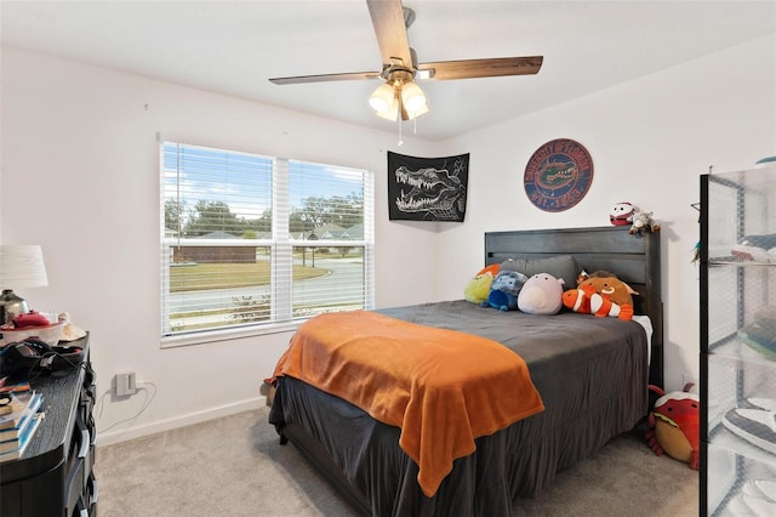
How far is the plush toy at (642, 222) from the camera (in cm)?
262.6
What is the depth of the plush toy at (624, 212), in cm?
279.9
